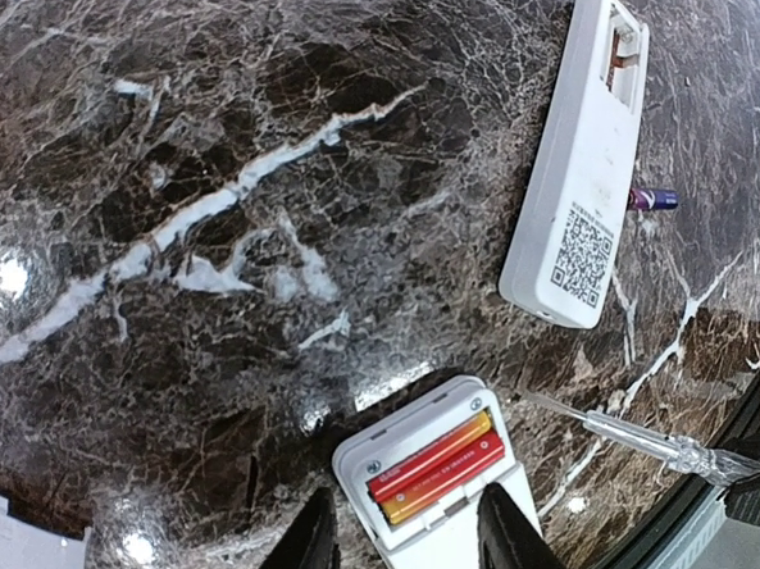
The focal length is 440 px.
Gripper fingertips — closer to the purple battery @ x=642, y=199 or the red battery @ x=397, y=478?
=> That would be the red battery.
